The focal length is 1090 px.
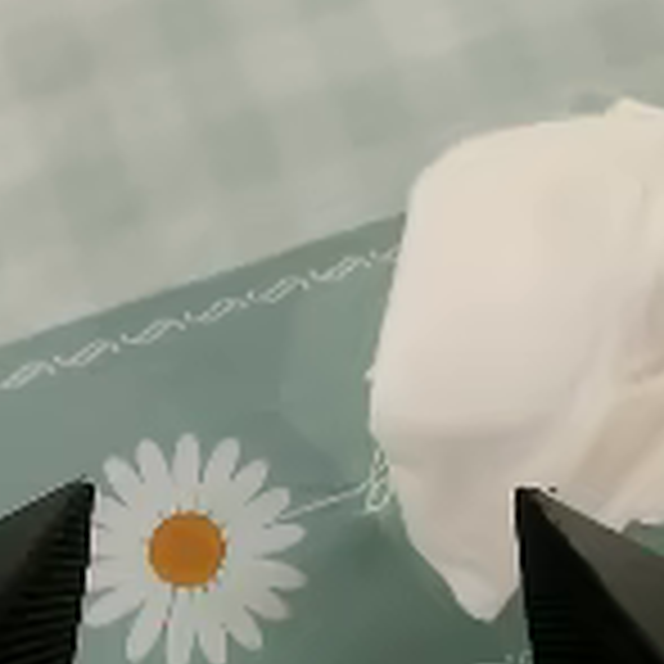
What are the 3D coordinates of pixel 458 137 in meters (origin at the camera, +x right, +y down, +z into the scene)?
(0.069, -0.106, 0.595)

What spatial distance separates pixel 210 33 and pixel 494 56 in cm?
15.6

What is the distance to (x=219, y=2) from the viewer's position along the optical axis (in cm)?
58.4

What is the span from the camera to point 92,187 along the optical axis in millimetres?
561

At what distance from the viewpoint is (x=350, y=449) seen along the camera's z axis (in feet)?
1.848

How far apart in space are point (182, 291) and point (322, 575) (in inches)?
6.43

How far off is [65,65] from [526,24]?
0.252 m

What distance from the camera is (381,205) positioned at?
1.914 feet

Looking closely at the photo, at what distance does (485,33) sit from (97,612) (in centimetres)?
37.1

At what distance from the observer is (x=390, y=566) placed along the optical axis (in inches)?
21.99

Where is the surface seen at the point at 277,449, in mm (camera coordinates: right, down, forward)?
(-28, 61, 558)

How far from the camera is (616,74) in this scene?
61.2 cm

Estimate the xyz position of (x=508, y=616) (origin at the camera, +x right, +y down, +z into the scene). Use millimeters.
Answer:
(92, 148, 563)

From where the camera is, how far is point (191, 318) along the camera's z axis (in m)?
0.561

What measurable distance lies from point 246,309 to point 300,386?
4.9 centimetres

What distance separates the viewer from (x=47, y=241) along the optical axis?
21.82 inches

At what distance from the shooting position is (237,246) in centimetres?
56.9

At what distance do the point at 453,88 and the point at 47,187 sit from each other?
0.735 feet
